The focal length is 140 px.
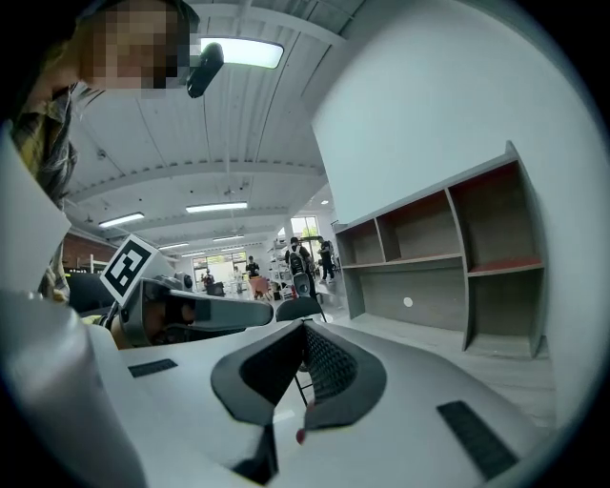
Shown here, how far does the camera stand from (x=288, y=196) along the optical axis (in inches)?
139.28

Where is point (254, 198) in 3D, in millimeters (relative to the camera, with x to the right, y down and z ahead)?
(-1215, -1166, 3270)

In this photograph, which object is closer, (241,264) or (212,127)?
(212,127)

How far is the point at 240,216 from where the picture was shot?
141.27 inches

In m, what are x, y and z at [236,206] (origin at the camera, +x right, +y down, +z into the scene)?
(-1.364, -0.811, 2.653)

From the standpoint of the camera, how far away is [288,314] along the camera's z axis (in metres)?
1.242

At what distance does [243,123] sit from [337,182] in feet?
5.061

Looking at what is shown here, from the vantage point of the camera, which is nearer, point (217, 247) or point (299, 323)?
point (299, 323)

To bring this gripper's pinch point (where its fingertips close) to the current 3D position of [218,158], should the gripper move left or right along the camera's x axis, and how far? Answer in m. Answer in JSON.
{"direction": "left", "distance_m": 1.331}

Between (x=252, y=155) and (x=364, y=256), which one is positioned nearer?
(x=364, y=256)

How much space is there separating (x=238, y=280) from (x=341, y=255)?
3.938 metres

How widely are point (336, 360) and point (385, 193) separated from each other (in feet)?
2.658

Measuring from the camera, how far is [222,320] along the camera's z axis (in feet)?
0.364

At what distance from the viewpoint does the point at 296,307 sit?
51.16 inches

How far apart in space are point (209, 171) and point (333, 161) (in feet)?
6.388

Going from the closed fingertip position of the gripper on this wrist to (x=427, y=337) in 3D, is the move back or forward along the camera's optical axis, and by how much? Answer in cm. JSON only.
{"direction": "forward", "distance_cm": 32.8}

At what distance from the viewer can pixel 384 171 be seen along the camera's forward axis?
0.654m

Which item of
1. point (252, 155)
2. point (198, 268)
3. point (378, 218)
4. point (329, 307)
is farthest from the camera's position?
point (198, 268)

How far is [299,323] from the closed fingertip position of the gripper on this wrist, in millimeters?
8

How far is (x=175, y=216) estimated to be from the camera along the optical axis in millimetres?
2864

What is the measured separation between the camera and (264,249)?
4.413 m

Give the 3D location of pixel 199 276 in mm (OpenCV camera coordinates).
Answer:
(-3252, 923, 3805)

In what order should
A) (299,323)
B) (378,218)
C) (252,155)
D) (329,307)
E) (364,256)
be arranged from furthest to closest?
(329,307), (252,155), (364,256), (378,218), (299,323)

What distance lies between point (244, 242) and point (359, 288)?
13.137 feet

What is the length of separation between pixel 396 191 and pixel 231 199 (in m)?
3.321

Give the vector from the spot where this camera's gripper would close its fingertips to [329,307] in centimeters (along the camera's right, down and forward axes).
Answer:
(55.7, 133.2, 301.8)

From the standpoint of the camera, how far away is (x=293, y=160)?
2.377 metres
